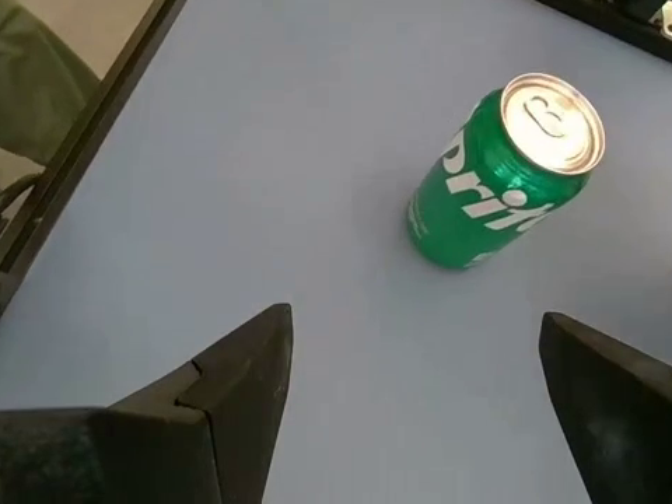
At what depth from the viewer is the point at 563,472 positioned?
0.867ft

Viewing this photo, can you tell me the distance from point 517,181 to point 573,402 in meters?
0.134

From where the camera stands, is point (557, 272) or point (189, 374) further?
point (557, 272)

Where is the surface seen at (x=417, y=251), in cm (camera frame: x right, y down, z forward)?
(5.5, 0.0, 29.8)

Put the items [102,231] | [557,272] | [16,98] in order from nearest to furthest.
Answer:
[102,231] → [557,272] → [16,98]

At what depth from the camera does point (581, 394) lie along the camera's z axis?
3.21 inches

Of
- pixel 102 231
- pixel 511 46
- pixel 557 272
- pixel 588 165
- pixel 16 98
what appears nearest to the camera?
pixel 588 165

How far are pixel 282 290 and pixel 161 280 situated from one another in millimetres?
67

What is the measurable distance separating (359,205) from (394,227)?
0.091 ft

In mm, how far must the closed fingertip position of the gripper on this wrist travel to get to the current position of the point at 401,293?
179

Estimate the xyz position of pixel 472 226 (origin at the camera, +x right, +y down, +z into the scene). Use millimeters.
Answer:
(73, -14, 237)

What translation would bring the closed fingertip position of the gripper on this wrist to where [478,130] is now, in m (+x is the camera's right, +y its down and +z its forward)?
(0.046, -0.075, 0.098)

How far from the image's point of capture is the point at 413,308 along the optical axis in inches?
11.17

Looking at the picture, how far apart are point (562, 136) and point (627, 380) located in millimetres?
160

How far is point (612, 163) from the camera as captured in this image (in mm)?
362

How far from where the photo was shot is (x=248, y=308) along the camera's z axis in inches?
10.46

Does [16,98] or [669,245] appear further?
[16,98]

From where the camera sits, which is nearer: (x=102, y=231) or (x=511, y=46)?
(x=102, y=231)

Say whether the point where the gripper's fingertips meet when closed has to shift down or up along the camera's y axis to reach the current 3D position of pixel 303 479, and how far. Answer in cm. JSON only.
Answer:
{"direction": "down", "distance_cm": 10.1}

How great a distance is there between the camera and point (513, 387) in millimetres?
278

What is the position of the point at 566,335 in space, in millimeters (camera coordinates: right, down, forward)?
(46, 17, 87)

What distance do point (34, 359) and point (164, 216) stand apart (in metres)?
0.097

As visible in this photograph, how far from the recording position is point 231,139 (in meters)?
0.301

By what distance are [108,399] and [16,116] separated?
2.289 ft

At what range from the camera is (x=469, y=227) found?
0.240 meters

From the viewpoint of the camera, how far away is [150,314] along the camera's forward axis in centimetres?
25.5

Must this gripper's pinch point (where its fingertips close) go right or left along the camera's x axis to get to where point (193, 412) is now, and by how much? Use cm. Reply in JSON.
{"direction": "left", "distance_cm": 3.9}
